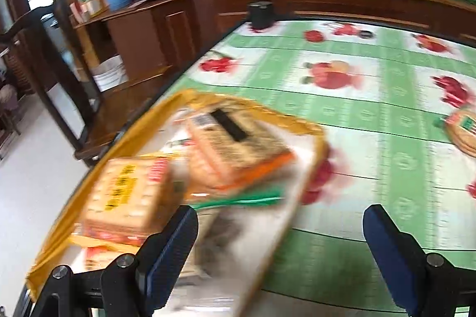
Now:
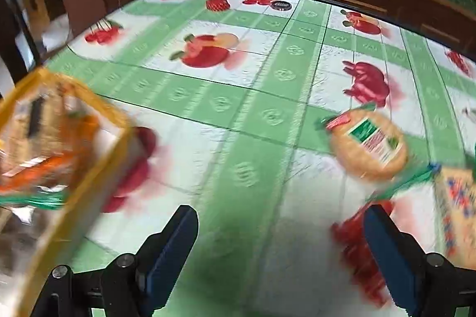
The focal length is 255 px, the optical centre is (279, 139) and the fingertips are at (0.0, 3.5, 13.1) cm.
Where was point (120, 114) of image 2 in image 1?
[309, 123]
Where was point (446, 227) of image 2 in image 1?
out of view
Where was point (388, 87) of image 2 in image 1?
[467, 93]
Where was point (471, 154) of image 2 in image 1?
out of view
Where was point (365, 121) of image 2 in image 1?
[467, 117]
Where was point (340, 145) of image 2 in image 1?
[455, 135]
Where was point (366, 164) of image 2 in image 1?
out of view
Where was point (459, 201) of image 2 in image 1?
out of view
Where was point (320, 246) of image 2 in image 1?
[463, 201]
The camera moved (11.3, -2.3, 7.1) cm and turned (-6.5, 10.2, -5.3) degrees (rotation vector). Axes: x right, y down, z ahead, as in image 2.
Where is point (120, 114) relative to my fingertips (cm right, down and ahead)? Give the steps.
Same point in image 1: (309, 123)
Lens distortion: too large to triangulate
Estimated depth ≈ 17.1 cm
Right of the camera ≈ -12.5 cm
Down from the camera ≈ -1.9 cm
Offset = (right, down, depth) − fingertips = (-12.5, -1.9, 17.1) − (0.0, 3.5, 13.1) = (-12.5, -5.4, 4.0) cm
Would the fingertips close on that exact spot? no
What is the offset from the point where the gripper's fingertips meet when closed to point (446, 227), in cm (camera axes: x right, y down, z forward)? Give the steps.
Same point in image 1: out of view, so can't triangulate
Estimated depth ≈ 17.4 cm
Right of the camera ≈ 14.2 cm
Down from the camera ≈ 7.5 cm
Offset = (right, down, depth) − fingertips = (14.2, 7.5, 17.4) − (0.0, 3.5, 13.1) = (14.2, 4.0, 4.3) cm
Would the fingertips close on that exact spot? no
